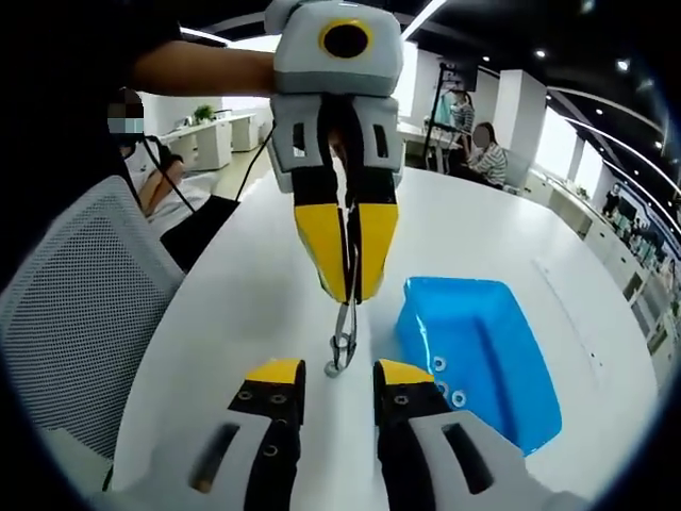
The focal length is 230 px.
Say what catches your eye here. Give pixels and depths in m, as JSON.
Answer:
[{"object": "washer", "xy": [333, 371], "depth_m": 0.169}, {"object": "container", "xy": [490, 319], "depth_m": 0.200}]

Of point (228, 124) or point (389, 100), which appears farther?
point (228, 124)

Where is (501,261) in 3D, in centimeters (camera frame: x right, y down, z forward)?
(27.5, 0.1, 31.6)

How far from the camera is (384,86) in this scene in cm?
10.7

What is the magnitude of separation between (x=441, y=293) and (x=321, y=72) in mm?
197

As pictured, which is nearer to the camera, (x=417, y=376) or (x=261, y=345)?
(x=417, y=376)

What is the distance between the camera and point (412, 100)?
313.9 centimetres

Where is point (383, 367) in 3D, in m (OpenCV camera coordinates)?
(0.020, 0.051, 0.096)

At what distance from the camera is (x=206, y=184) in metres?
0.87

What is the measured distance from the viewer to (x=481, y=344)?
0.19 meters

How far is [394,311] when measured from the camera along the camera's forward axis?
0.737 feet

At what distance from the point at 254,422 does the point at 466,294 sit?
207mm

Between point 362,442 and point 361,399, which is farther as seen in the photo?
point 361,399

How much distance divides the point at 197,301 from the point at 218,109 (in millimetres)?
4391

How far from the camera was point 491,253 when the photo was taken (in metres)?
0.33

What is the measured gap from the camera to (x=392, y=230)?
4.16 inches

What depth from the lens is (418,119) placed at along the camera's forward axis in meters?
3.29

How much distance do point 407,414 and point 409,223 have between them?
0.34m
